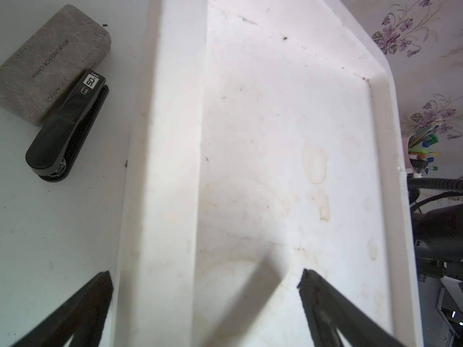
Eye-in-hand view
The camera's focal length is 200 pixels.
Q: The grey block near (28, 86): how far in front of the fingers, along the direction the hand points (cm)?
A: 19.8 cm
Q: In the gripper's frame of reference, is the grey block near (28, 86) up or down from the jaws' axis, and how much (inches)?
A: up: 2.7 in
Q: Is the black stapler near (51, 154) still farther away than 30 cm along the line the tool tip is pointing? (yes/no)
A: no
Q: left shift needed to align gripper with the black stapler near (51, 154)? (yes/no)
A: yes
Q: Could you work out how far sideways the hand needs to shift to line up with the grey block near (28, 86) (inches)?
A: left: 8.7 in
